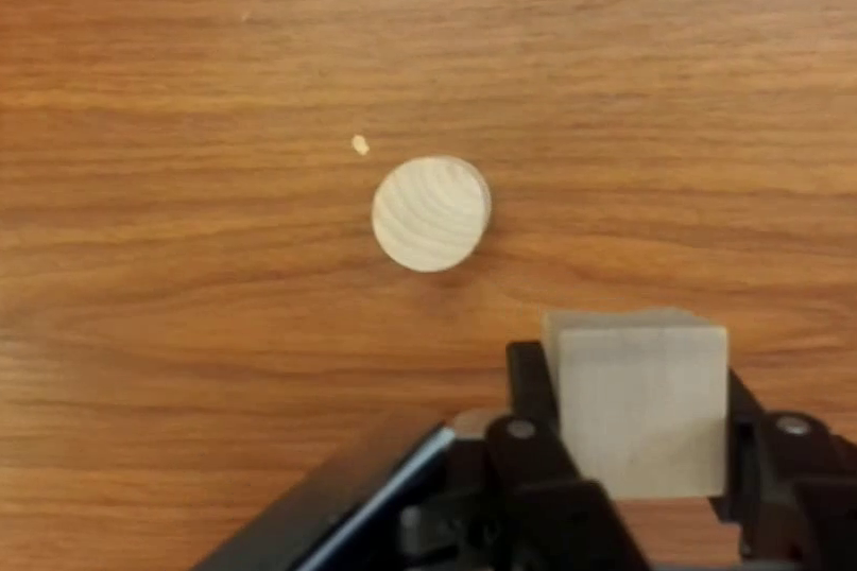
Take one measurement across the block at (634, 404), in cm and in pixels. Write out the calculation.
True size ≈ 3.1 cm
Edge pixels: (558, 406), (727, 403)
Size in pixels = √((727 − 558)² + (406 − 403)²) = 169 px
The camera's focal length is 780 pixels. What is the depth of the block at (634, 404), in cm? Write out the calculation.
Distance from the camera = focal length × true size ÷ size in pixels = 780 × 3.1 ÷ 169 = 14.3 cm
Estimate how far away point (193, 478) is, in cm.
26.1
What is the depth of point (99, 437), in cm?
26.1
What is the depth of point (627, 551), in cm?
9.0
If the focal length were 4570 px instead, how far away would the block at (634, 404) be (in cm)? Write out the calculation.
Distance from the camera = focal length × true size ÷ size in pixels = 4570 × 3.1 ÷ 169 = 83.8 cm
